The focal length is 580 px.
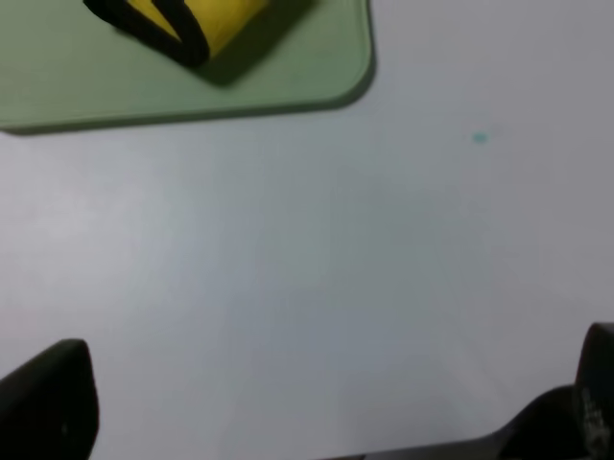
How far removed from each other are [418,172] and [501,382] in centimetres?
13.7

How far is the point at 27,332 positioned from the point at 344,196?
20.8 centimetres

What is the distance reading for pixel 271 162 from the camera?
366 mm

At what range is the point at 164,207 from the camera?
0.361m

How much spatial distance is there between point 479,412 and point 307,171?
178 millimetres

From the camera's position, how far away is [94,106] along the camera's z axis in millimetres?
366

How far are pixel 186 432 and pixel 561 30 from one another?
0.342m

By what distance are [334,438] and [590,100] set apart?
10.40 inches

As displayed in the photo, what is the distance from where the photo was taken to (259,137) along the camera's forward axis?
0.367m

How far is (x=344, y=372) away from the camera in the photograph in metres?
0.351

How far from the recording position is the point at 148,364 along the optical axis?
0.350 m

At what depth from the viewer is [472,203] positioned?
365 millimetres

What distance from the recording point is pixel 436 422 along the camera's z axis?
13.73 inches

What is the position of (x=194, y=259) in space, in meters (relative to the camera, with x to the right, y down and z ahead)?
(-0.068, 0.020, 0.358)

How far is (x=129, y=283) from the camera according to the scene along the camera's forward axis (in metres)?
0.356

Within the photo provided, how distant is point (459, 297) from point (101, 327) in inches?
8.54

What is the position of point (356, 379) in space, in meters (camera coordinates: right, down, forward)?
(0.030, 0.092, 0.351)

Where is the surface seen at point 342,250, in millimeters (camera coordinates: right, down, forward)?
(22, 15, 360)
